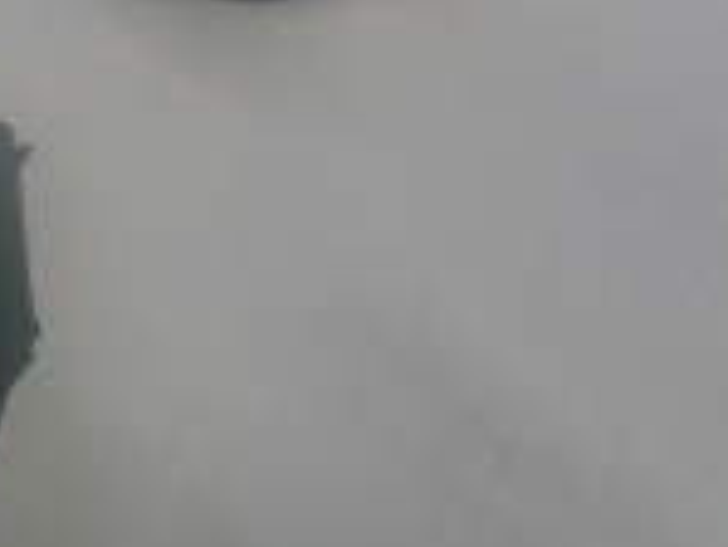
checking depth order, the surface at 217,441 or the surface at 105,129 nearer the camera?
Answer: The surface at 217,441.
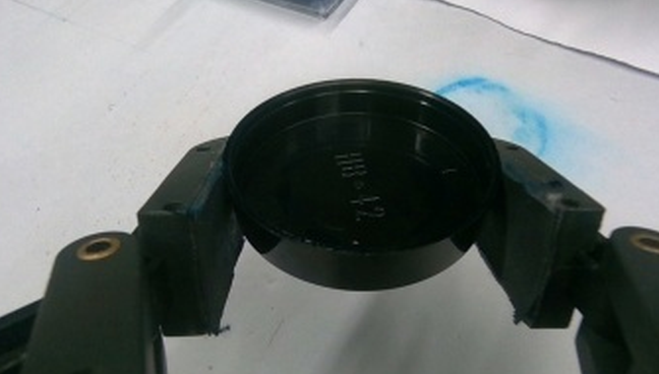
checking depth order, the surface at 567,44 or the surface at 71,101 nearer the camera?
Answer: The surface at 567,44.
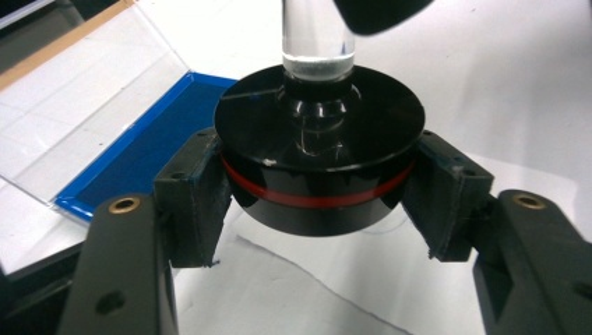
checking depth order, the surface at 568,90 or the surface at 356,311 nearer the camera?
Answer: The surface at 356,311.
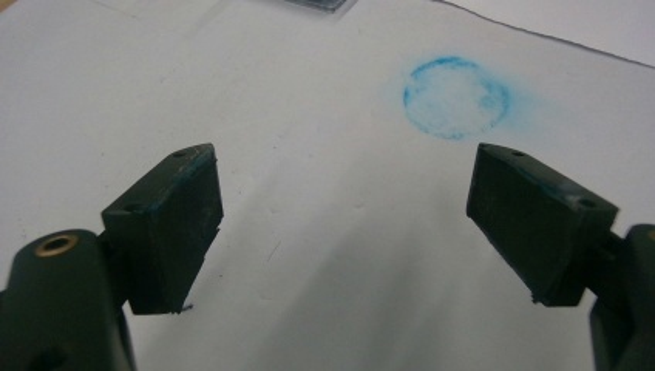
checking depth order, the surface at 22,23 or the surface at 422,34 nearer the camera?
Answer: The surface at 422,34.
